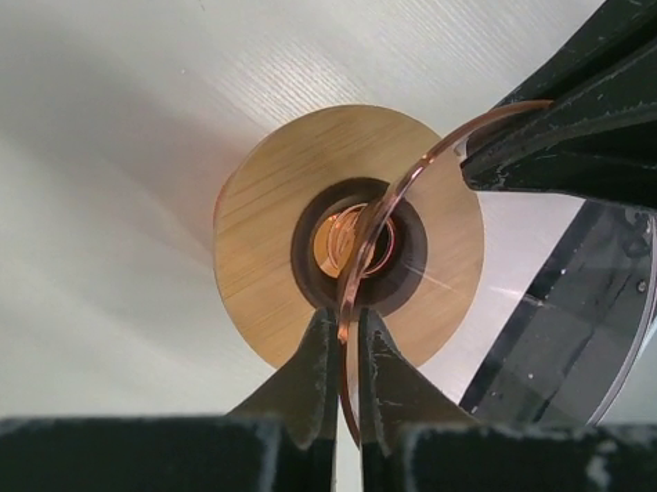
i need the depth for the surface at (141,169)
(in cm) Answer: 32.6 centimetres.
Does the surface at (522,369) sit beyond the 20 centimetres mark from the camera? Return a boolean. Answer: True
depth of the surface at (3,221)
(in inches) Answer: 12.1 inches.
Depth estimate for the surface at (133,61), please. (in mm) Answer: 318 millimetres.
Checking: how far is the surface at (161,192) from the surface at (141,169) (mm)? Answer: 17 millimetres.
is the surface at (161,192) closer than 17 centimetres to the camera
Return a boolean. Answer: False
